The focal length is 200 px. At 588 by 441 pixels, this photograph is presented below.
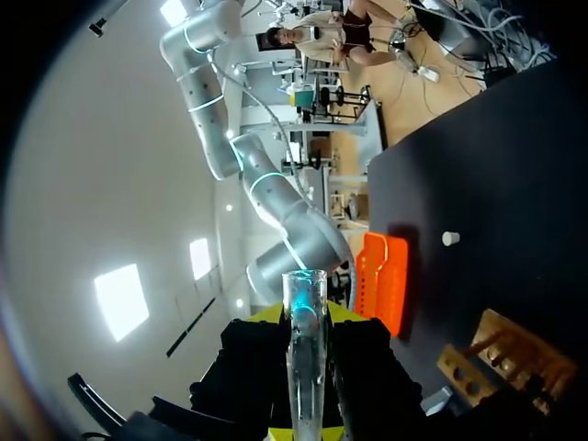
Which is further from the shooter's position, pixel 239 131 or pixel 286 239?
pixel 239 131

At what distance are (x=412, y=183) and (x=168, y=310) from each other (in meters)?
2.64

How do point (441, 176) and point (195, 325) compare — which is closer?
point (441, 176)

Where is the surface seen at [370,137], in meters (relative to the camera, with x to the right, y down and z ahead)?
(0.787, -1.093, 2.022)

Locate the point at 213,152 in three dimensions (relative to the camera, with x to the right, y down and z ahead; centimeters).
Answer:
(-25.0, -21.7, 47.0)

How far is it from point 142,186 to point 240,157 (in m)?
1.91

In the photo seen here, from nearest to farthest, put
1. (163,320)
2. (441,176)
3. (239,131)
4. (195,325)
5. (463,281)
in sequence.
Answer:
(463,281)
(441,176)
(163,320)
(195,325)
(239,131)

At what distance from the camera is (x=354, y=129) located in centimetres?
216.1

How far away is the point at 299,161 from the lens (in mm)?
4962

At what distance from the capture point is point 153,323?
4.883ft

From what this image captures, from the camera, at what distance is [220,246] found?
3.70m

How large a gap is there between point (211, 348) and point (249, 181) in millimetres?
3485

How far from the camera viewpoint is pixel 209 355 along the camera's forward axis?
8.441ft

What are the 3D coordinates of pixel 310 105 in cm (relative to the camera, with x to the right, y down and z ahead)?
(9.6, -166.8, 222.3)

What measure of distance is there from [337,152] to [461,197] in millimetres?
4240

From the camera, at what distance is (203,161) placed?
10.251ft

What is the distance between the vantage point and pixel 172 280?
2.05 m

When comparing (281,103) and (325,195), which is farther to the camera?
(281,103)

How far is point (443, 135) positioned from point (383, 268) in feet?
0.97

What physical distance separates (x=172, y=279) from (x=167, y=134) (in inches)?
75.57

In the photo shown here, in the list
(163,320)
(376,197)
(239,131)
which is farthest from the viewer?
(239,131)

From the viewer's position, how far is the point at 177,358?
1.70m

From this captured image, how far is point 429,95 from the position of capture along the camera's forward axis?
3.186 ft
